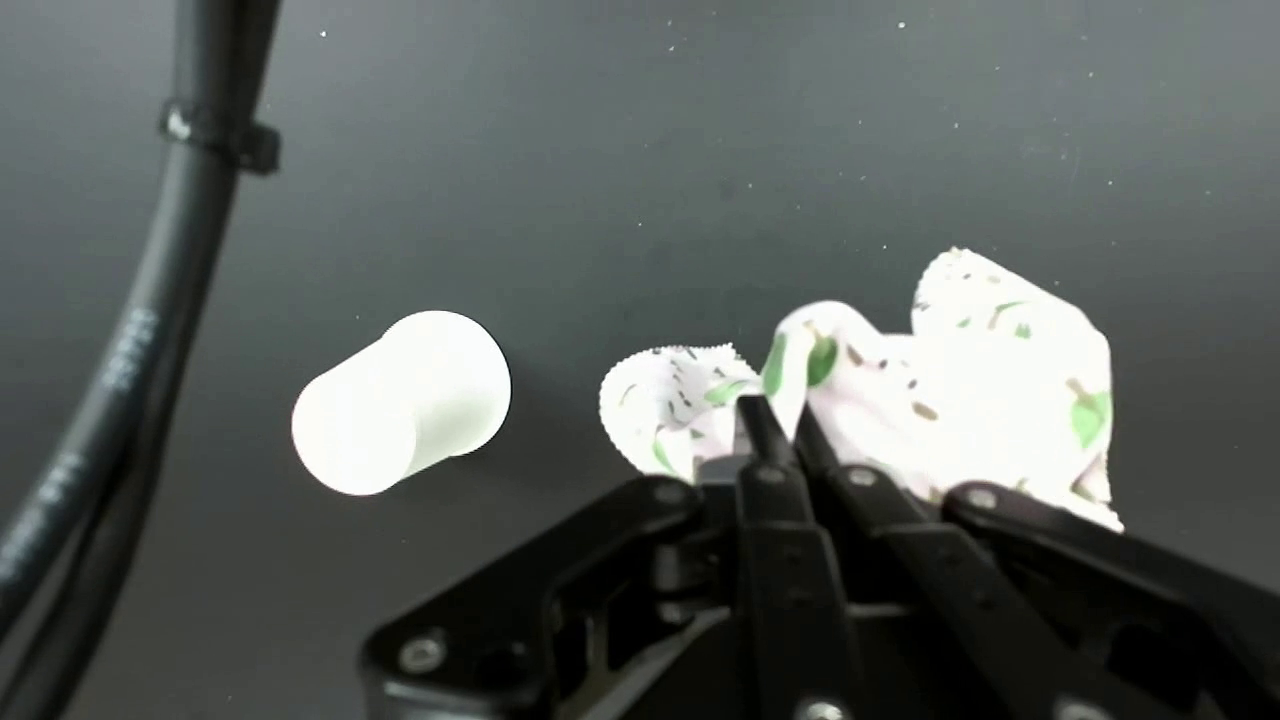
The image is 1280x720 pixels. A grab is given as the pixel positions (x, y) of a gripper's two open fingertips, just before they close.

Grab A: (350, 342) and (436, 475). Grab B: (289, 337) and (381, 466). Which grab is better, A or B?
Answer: A

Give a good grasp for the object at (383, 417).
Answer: [[336, 343], [430, 485]]

